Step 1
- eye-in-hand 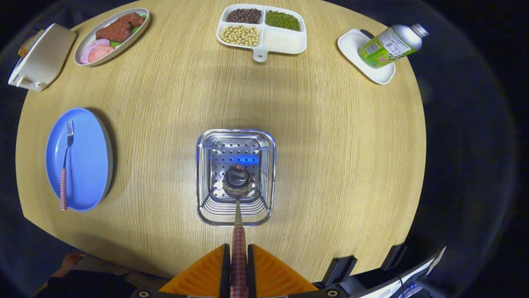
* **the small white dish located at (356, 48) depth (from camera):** 296 mm
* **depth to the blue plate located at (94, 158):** 225 mm
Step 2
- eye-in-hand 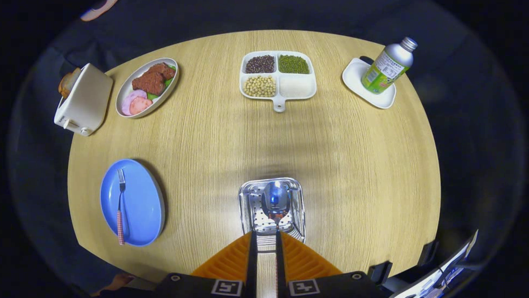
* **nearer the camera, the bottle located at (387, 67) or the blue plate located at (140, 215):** the bottle
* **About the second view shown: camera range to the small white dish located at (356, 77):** 335 mm
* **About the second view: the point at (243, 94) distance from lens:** 321 mm
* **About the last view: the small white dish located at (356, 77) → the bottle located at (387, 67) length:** 108 mm
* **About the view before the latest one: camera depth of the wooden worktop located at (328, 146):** 281 mm
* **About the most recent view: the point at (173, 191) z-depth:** 292 mm
